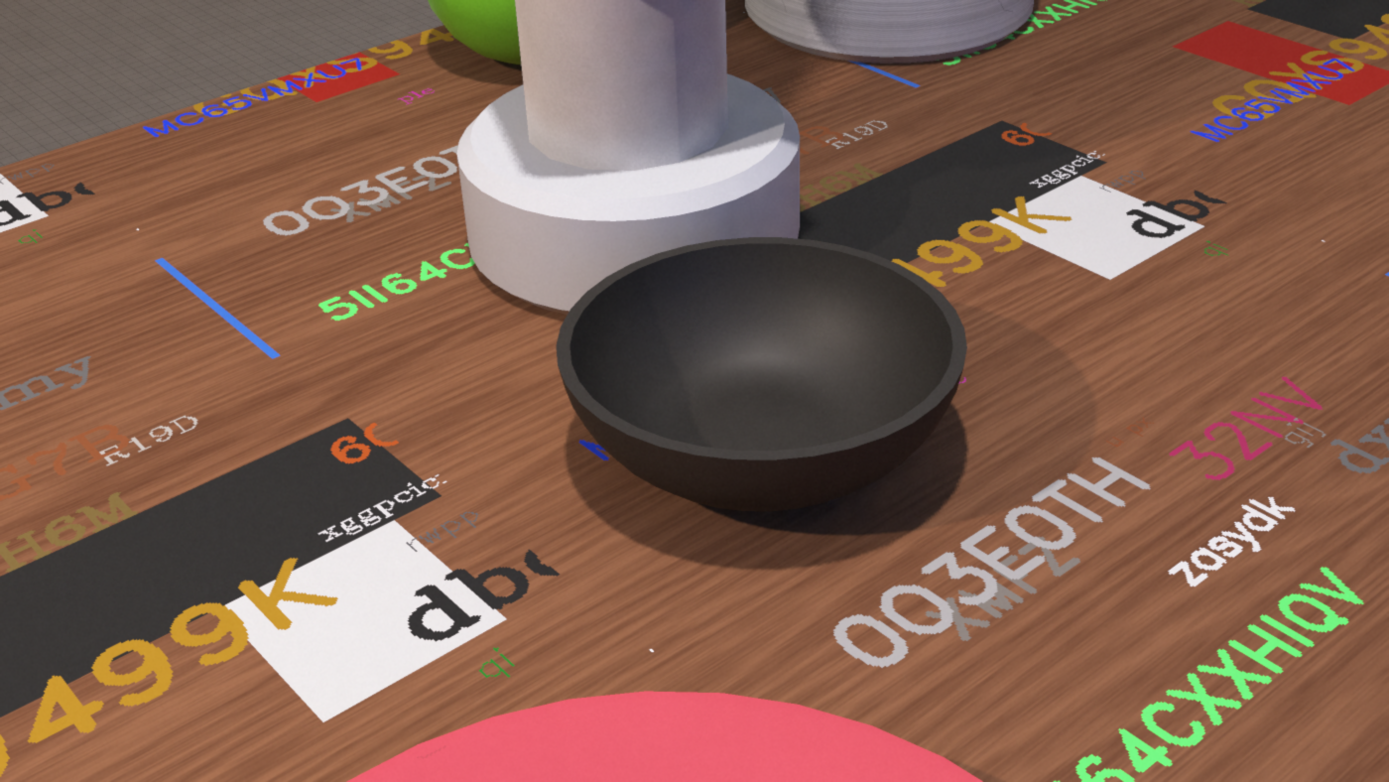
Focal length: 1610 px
depth diff pixel (977, 325) - pixel (929, 769) ... 0.142 m
depth diff the bowl near (761, 369) - pixel (1380, 612) ... 0.069 m
depth diff pixel (683, 236) - pixel (931, 677) ... 0.093 m
